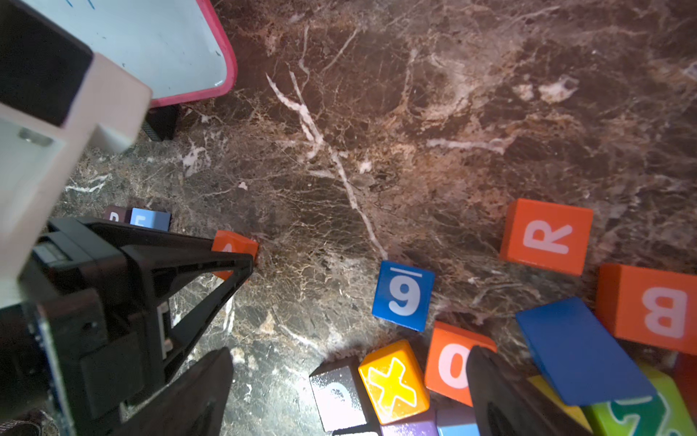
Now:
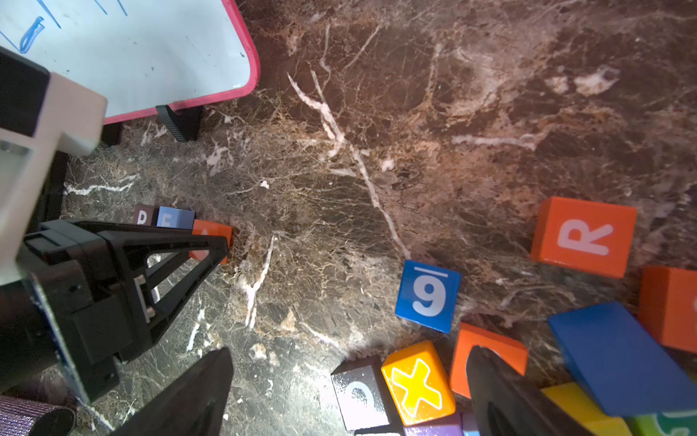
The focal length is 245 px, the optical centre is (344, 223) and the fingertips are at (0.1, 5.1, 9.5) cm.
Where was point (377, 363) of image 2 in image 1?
[355, 364]
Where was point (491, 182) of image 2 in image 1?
[463, 184]
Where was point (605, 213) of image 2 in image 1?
[566, 214]
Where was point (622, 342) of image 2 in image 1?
[580, 335]
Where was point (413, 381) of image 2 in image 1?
[389, 380]
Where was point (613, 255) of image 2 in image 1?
[572, 254]
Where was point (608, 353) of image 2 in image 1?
[568, 346]
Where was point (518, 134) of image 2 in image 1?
[488, 139]
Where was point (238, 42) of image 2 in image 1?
[213, 40]
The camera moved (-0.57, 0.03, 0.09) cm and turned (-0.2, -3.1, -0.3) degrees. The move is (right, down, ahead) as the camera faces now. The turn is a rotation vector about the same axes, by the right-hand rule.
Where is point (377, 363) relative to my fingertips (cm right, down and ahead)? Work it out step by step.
In image 1: (355, 364)
Lens distortion: small
Corrected for the turn = (355, 364) rotated by (0.2, 3.1, 0.3) degrees = (368, 363)
Shift in x = 368 - 377 = -9 px, too small to triangulate
Estimated depth ≈ 14.5 cm
Right of the camera ≈ 2.0 cm
Down from the camera ≈ 7.7 cm
From the fingertips = (right, down, depth) - fingertips = (2.0, 7.7, 14.5) - (0.1, 5.1, 9.5) = (1.9, 2.6, 5.0) cm
Between the fingers? no
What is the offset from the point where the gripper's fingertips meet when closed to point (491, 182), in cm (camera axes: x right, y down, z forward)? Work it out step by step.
In image 1: (463, 184)
Lens distortion: small
Corrected for the turn = (463, 184) rotated by (0.2, 3.1, 0.3) degrees = (480, 183)
Shift in x = 480 - 491 = -11 px
Pixels from centre = 480 - 344 = 136 px
Depth = (focal length × move right - pixels from centre × move ahead) / shift = (245 × (-0.57) - 136 × 0.09) / (-11) = (-139.65 - 12.24) / (-11) = -151.89 / (-11) = 13.8 cm
Right of the camera = (x - centre x) × depth / focal length = (491 - 344) × 13.8 / 245 = 8.3 cm
Down from the camera = (y - centre y) × depth / focal length = (182 - 223) × 13.8 / 245 = -2.3 cm
From the fingertips = (right, down, depth) - fingertips = (8.3, -2.3, 13.8) - (0.1, 5.1, 9.5) = (8.2, -7.4, 4.3) cm
Between the fingers? no
